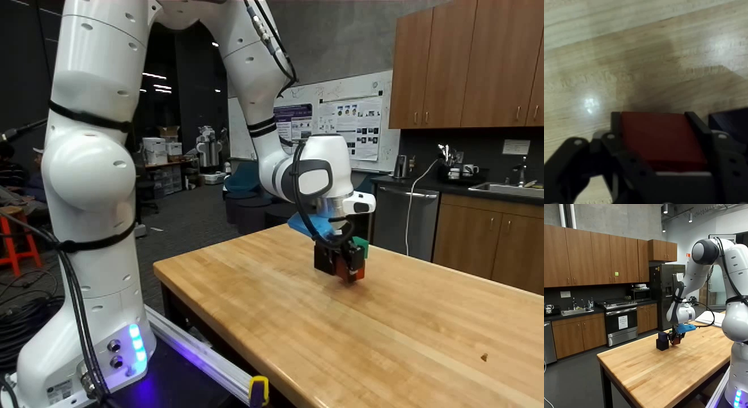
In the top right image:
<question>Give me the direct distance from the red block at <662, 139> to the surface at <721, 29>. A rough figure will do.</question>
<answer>4 inches</answer>
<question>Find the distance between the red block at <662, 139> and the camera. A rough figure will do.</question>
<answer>5 inches</answer>
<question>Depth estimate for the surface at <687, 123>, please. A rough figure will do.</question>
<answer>6 inches</answer>
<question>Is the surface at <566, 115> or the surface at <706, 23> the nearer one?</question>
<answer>the surface at <706, 23></answer>
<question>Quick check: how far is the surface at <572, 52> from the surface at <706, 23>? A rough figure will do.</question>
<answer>4 inches</answer>
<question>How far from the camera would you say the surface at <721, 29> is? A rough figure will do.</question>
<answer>6 inches</answer>
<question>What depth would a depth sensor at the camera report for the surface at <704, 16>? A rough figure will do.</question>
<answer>6 inches</answer>
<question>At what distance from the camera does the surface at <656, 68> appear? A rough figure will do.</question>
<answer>7 inches</answer>
